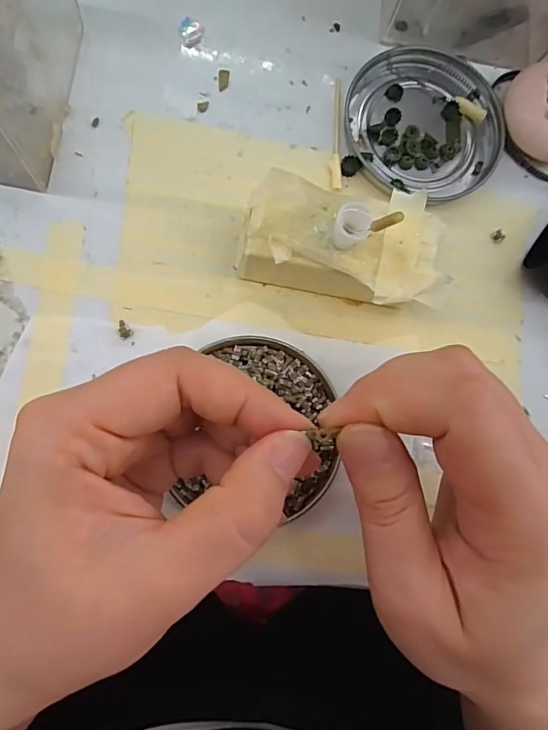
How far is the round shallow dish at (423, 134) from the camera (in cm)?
24.4
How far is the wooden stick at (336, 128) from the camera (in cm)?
24.0
